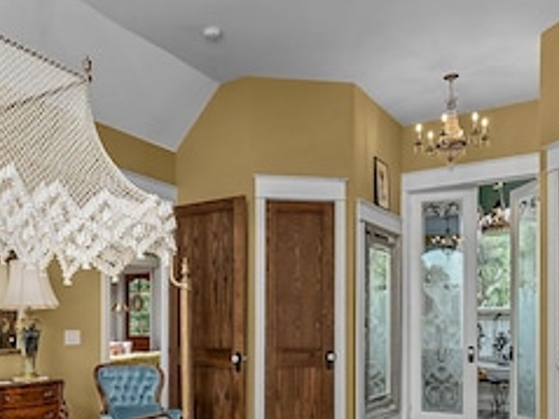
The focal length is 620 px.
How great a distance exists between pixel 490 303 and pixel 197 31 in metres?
4.69

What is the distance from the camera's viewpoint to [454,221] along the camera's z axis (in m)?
7.87

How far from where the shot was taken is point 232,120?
20.6ft

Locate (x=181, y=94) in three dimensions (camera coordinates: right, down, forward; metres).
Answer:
(-0.97, -1.04, 6.04)

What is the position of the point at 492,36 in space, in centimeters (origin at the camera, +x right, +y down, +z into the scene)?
(167, -134, 576)

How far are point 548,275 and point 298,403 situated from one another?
2393mm

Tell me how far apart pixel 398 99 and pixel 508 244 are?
2.15 metres

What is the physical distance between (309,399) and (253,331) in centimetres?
86

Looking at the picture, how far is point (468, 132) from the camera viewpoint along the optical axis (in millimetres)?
7283

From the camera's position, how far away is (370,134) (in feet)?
22.7

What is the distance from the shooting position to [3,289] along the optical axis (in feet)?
13.5

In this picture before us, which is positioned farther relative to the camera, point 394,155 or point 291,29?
point 394,155

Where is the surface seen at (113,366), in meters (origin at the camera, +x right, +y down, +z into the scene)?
(-1.40, 1.32, 4.89)

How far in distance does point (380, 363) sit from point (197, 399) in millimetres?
2124

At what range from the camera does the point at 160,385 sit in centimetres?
480

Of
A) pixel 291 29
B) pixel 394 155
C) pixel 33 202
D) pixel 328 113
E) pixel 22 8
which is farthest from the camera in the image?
pixel 394 155

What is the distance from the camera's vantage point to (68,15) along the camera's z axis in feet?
14.7

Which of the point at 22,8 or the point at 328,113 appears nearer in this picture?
the point at 22,8

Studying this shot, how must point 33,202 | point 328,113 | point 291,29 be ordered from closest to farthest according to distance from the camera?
point 33,202
point 291,29
point 328,113

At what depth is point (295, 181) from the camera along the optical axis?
246 inches

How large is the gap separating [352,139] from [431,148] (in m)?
0.92

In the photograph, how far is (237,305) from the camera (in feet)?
19.2
